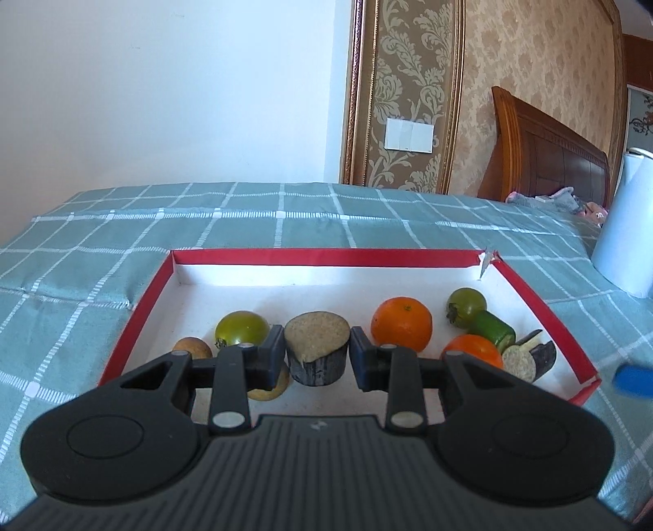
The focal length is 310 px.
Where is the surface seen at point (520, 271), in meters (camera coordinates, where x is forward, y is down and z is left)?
(0.327, 0.017, -0.259)

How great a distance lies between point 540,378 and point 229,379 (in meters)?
0.23

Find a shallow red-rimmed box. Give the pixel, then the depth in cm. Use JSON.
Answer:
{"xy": [534, 302], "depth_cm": 21.7}

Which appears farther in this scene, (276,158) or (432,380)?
(276,158)

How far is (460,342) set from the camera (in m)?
0.17

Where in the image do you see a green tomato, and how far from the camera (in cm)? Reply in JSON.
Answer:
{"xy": [241, 328], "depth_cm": 17.2}

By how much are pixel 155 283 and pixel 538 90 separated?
158.3 cm

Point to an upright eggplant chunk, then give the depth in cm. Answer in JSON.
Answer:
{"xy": [316, 347], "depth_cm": 12.2}

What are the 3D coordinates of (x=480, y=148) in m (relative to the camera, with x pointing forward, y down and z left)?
(0.977, -0.416, -0.612)

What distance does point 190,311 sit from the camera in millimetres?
225

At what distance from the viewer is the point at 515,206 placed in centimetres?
61.6

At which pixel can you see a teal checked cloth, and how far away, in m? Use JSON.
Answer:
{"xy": [286, 212], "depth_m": 0.417}

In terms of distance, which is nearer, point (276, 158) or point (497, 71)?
point (276, 158)

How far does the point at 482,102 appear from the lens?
0.89 m

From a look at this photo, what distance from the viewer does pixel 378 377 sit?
9.5cm

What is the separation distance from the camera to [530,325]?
0.705 feet

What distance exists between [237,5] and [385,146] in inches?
22.05

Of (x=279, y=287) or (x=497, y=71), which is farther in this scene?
(x=497, y=71)

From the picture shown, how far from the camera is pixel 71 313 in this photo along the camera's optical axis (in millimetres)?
200

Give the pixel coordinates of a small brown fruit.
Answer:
(192,349)

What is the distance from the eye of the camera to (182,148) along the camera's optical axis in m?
0.68

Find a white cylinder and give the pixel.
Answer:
(624, 220)

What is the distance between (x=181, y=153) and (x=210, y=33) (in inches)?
12.74
